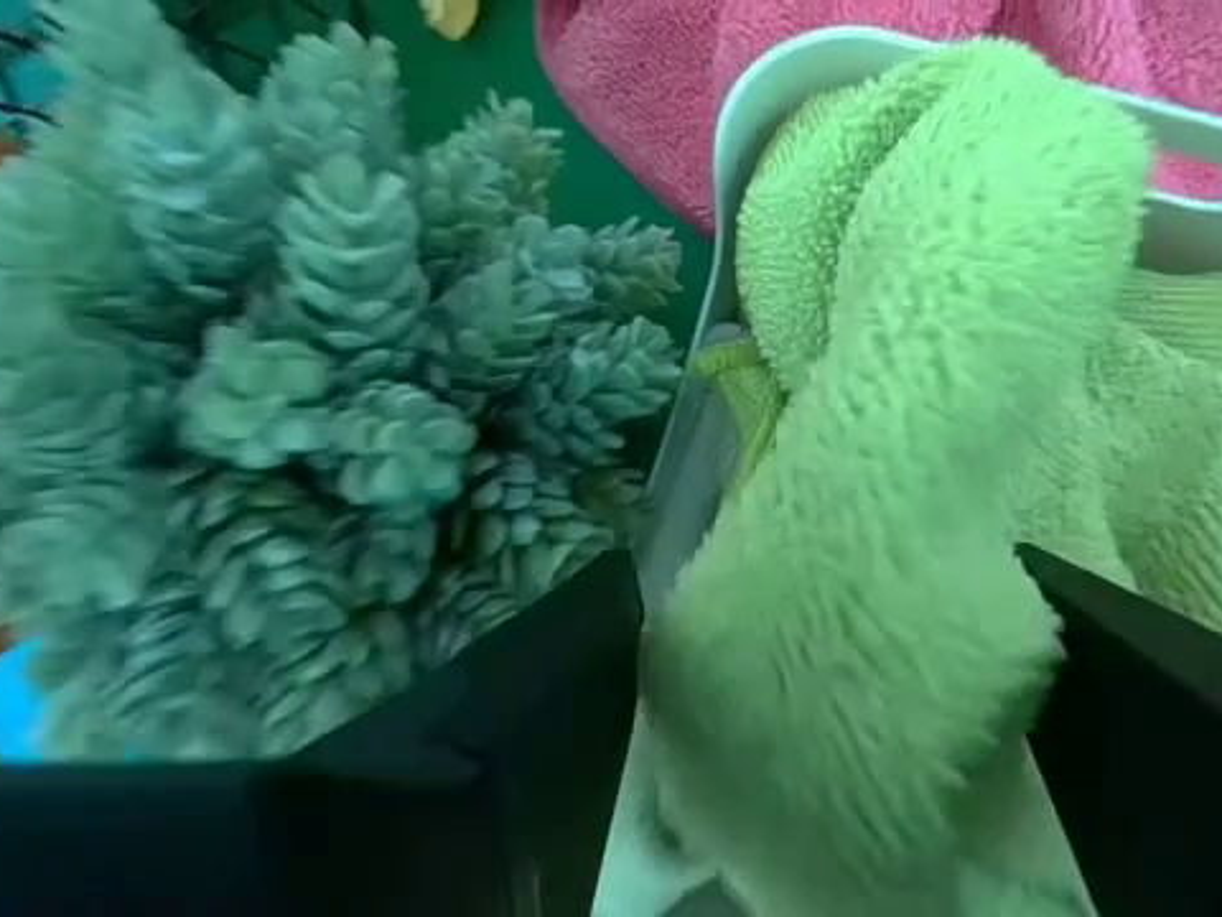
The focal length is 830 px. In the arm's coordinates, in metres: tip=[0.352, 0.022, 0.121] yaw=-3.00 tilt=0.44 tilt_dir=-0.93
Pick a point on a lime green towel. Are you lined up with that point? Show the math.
Lime green towel: pixel (902, 485)
Spot straight below the gripper: (814, 599)
Offset right in the image ≈ 0.012 m
Offset up in the image ≈ 0.015 m
Image right, in the arm's axes = (cos(yaw), sin(yaw)) = (cos(-3.00), sin(-3.00)) = (-0.990, -0.141)
Image up, in the arm's axes = (-sin(yaw), cos(yaw)) = (0.141, -0.990)
Move = offset right × image right + offset up × image up = 0.012 × (-0.990, -0.141) + 0.015 × (0.141, -0.990) = (-0.010, -0.017) m
Goal = tip + move = (0.352, 0.022) + (-0.010, -0.017) = (0.342, 0.005) m
Length of the move = √((-0.010)² + (-0.017)²) = 0.01972 m
Lined up (within 0.02 m)? 0.01972 < 0.02, so yes
